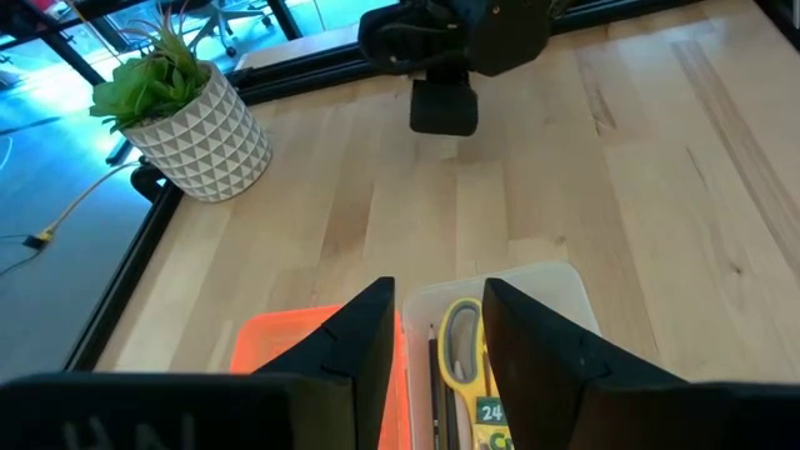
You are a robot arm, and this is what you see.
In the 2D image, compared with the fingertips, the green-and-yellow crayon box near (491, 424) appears lower.
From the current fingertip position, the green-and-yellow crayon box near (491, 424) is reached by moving 1.7 inches right, 5.4 inches down and 3.5 inches forward.
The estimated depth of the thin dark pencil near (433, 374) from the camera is 11.8 inches.
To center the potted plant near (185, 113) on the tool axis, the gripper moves 9.6 inches left and 1.0 inches up.
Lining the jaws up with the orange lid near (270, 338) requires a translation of 4.8 inches left and 5.7 inches down.
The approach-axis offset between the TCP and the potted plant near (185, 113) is 13.8 inches.
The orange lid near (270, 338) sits 13.2 inches from the camera.
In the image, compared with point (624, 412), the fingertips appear higher.
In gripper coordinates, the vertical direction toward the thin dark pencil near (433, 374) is down.
